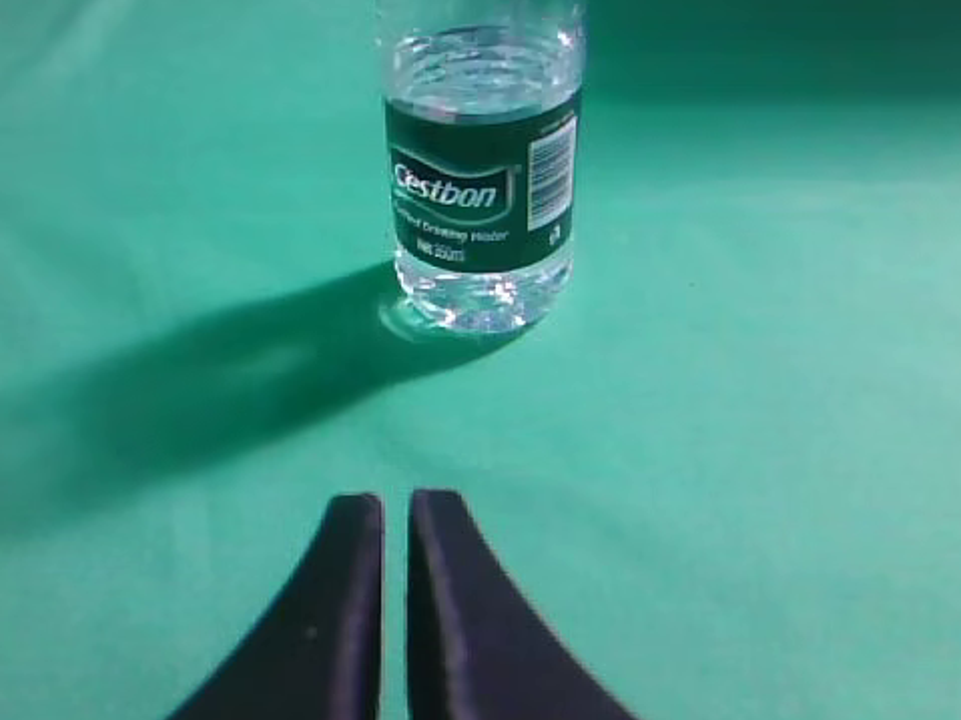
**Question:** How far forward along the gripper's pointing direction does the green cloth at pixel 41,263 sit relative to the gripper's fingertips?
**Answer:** 26.6 cm

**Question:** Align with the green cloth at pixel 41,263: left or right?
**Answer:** left

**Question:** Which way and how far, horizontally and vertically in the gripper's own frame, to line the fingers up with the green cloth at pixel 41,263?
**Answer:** 13.7 cm to the left and 5.0 cm down

